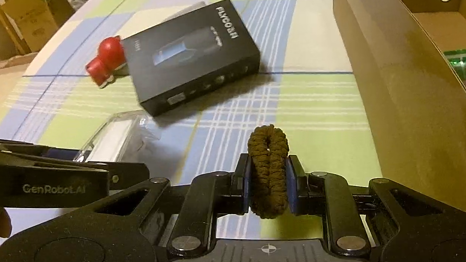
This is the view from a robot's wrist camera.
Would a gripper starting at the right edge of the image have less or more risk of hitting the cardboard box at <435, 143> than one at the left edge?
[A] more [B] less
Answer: [A]
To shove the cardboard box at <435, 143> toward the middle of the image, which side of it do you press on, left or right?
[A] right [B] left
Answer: [A]
